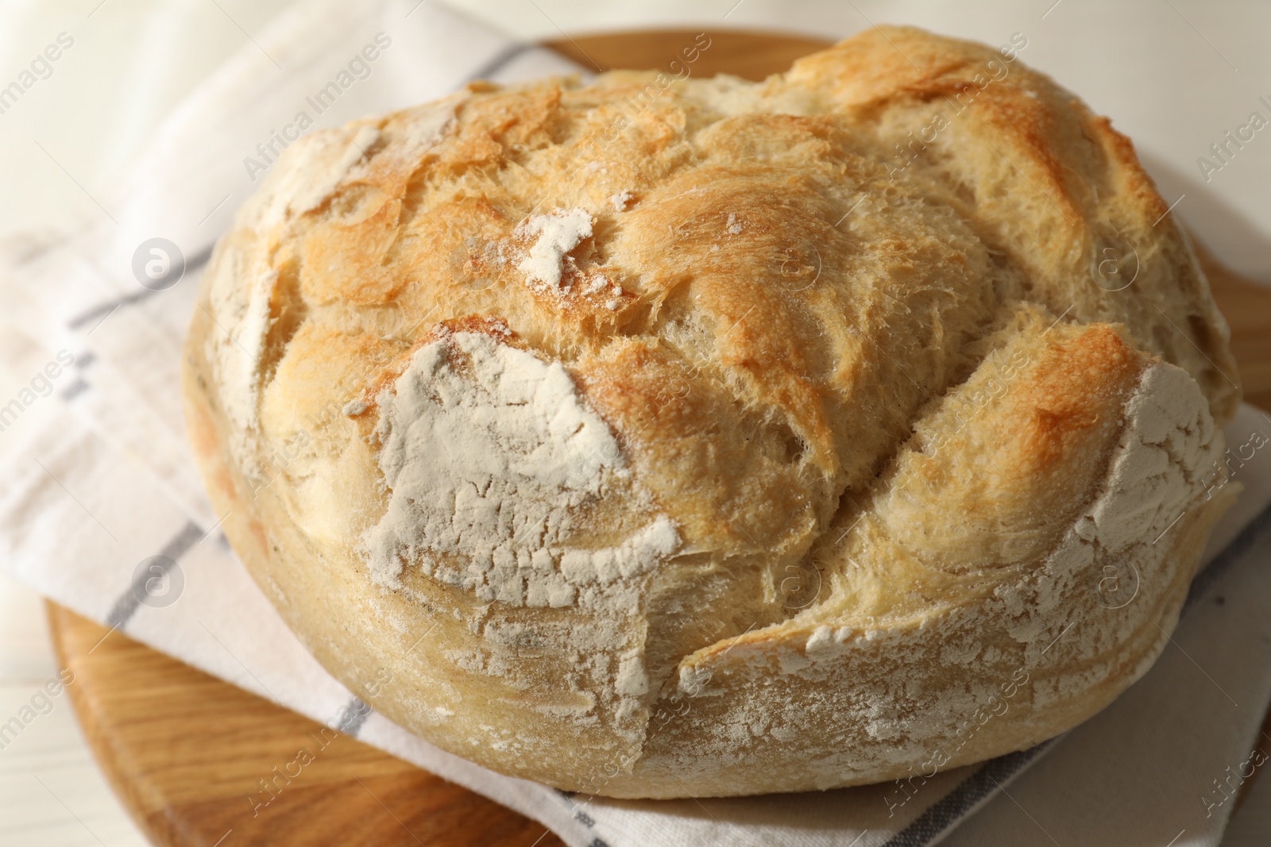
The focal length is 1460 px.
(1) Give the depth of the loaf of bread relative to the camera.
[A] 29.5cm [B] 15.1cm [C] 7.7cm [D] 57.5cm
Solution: A
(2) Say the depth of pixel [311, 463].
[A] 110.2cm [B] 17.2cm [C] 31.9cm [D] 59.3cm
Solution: C
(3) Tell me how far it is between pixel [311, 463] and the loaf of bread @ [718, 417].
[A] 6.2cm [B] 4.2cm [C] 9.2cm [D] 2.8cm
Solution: C
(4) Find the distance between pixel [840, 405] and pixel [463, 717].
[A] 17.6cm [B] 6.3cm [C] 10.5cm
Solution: C
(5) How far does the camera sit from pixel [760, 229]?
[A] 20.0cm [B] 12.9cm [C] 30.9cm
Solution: C
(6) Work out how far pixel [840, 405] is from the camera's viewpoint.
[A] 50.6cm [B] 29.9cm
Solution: B
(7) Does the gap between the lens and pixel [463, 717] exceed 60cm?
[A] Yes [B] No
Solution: B
